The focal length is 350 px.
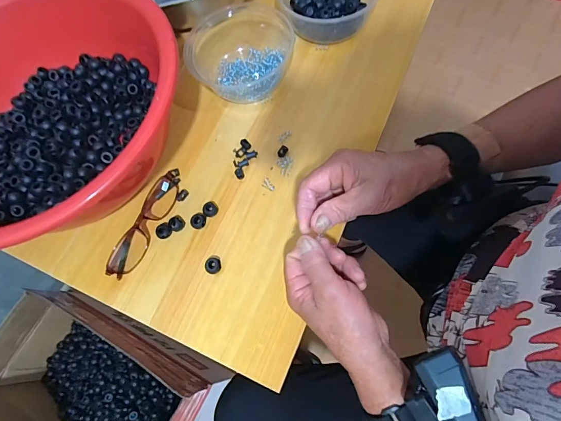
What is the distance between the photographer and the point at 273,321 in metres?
0.364

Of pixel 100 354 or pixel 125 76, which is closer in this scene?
pixel 125 76

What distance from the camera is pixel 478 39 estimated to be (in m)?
1.061

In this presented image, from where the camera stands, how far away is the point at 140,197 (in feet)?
1.423

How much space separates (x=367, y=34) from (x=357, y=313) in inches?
14.76

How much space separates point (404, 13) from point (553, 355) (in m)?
0.459

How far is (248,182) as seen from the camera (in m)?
0.430

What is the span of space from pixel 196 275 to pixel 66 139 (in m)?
0.237

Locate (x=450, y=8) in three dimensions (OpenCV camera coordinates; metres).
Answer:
(0.521, -0.617, 1.076)

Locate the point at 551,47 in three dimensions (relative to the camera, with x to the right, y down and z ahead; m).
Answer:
(0.790, -0.474, 1.024)

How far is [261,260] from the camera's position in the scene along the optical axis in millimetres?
389

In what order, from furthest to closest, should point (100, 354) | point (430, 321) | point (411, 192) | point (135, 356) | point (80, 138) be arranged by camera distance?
point (100, 354), point (135, 356), point (80, 138), point (430, 321), point (411, 192)

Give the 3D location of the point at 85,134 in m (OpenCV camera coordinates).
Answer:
(-0.249, -0.097, 0.448)

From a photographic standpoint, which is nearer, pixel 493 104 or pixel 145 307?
pixel 145 307

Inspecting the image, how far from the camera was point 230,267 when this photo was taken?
39.1 cm

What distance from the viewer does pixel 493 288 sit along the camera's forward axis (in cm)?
29.4

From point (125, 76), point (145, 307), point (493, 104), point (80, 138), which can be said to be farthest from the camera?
point (493, 104)

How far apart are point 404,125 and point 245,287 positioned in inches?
31.15

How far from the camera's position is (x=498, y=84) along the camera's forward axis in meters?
1.004

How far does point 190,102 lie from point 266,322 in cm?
30.8

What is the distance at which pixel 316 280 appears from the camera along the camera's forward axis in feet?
0.963

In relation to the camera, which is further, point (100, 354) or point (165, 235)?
point (100, 354)

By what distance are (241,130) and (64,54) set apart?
277 mm
